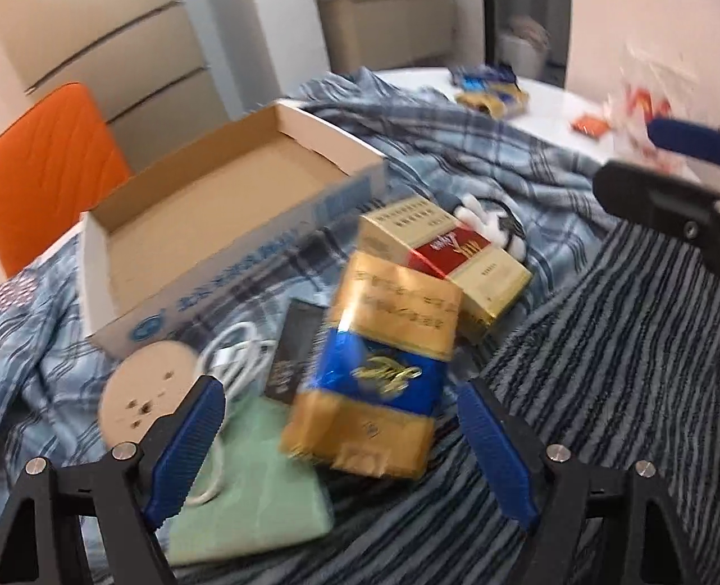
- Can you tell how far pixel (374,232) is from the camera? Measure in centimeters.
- About 18.5 cm.
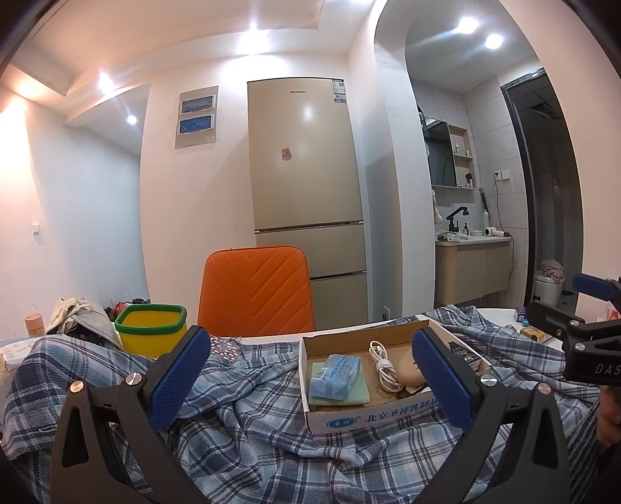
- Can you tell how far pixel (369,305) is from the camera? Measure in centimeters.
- About 172.9 cm.
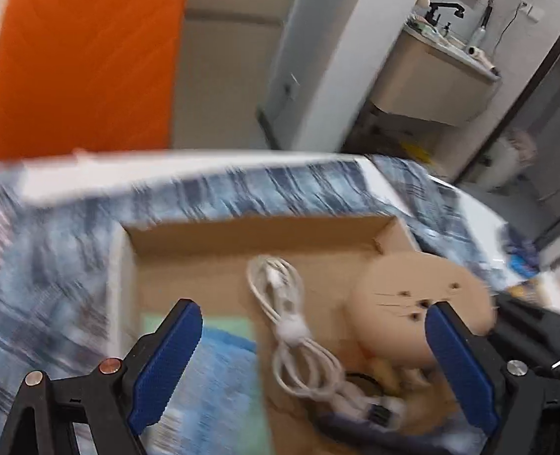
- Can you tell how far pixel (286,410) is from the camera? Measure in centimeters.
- About 18.5 cm.
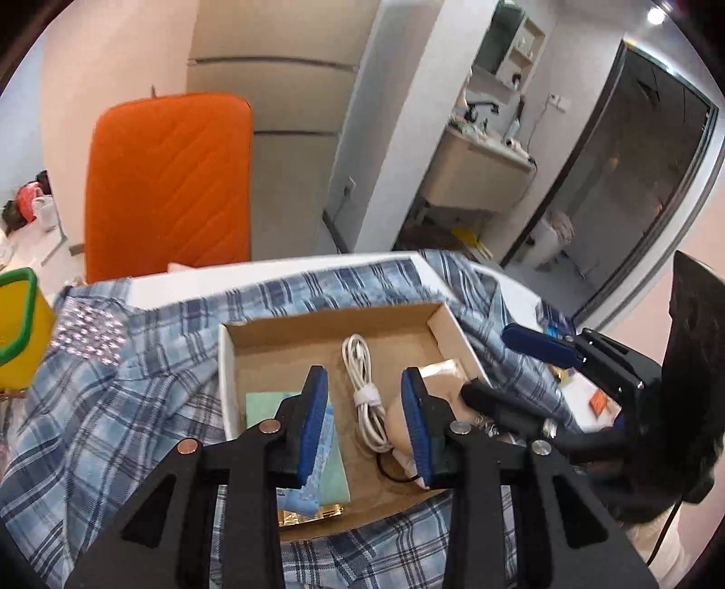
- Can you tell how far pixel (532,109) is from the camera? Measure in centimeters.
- About 132.8 cm.
